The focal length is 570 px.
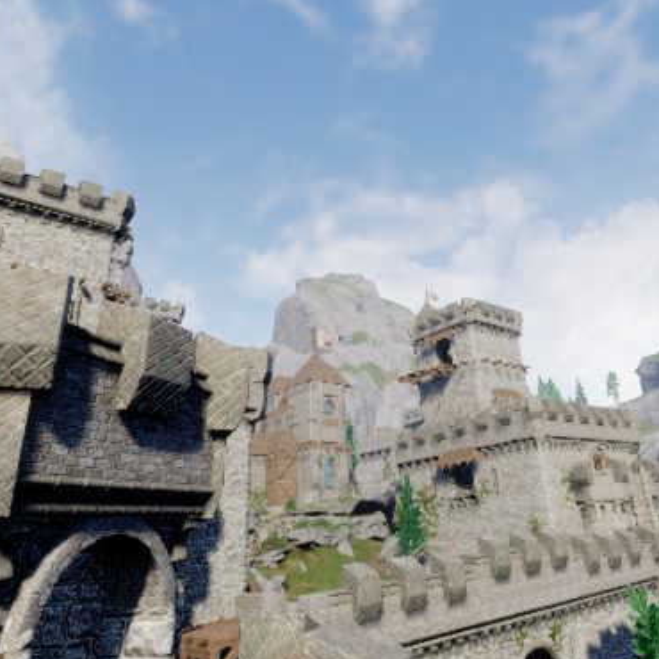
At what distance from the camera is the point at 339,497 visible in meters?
77.5

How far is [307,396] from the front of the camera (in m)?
80.4

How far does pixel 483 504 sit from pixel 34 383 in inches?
2143

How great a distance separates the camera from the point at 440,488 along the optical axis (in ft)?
204

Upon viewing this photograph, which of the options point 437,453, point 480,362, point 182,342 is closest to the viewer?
point 182,342

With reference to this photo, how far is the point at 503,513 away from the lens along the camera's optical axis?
5518 cm

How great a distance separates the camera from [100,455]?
10717 millimetres

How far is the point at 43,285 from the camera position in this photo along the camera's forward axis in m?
9.65

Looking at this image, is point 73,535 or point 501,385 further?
point 501,385

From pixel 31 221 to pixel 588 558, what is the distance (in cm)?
4510

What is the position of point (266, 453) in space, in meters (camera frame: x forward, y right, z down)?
(79.91, -7.68, 16.03)

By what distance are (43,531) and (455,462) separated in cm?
5392

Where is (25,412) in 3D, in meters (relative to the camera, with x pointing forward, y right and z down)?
(9.36, -4.39, 1.16)

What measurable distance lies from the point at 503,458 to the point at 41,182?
151 ft

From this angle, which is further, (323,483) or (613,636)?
(323,483)

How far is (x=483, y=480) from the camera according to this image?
57677 mm

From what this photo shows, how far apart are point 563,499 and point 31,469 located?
171 ft

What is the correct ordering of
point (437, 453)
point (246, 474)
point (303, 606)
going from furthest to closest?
point (437, 453), point (246, 474), point (303, 606)

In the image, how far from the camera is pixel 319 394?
262 ft

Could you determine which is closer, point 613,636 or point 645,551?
point 613,636

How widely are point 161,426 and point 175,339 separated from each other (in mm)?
1738

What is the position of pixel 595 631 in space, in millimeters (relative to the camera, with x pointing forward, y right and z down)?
(38090, 17933, 19969)

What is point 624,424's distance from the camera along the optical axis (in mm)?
62120
